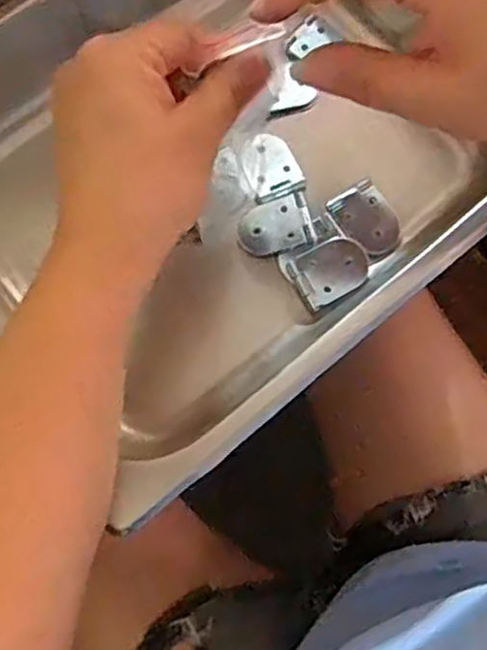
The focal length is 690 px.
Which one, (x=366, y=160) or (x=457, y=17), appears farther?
(x=366, y=160)

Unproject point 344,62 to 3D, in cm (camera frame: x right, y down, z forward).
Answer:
(3.9, -10.1, 26.3)

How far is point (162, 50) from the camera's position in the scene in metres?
0.273

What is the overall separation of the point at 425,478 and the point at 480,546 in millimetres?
65

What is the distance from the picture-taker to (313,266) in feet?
1.295

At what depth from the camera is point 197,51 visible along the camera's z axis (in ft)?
0.929

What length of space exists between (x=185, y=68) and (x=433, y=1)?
10.1cm

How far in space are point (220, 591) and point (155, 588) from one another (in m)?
0.049

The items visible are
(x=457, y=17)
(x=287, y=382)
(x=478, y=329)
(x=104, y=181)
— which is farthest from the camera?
(x=478, y=329)

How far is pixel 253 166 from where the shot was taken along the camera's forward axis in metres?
0.413

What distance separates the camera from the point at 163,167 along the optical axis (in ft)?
0.891

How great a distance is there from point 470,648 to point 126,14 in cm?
39.5

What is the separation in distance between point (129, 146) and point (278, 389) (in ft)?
0.437

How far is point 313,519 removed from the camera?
25.18 inches

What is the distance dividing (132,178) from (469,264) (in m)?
0.563

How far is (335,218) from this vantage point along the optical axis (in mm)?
403

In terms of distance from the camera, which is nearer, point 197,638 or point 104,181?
point 104,181

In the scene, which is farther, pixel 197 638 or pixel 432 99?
pixel 197 638

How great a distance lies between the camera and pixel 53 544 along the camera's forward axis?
273mm

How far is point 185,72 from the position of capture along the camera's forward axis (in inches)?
11.19

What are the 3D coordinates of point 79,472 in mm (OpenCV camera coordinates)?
(-66, 59, 280)

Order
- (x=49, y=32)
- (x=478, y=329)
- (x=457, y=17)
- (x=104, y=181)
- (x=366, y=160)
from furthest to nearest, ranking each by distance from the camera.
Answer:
1. (x=478, y=329)
2. (x=366, y=160)
3. (x=49, y=32)
4. (x=104, y=181)
5. (x=457, y=17)

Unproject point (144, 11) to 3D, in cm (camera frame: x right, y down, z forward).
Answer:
(-6.2, -19.7, 42.8)
